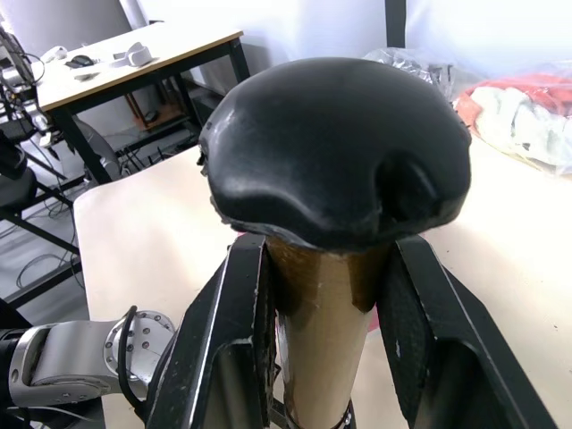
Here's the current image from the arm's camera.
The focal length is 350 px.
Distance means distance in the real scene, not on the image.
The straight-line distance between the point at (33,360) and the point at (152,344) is 8.9 centimeters.
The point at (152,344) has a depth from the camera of 28.5 centimeters.
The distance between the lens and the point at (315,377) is 9.7 centimeters.
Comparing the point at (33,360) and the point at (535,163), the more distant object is the point at (535,163).
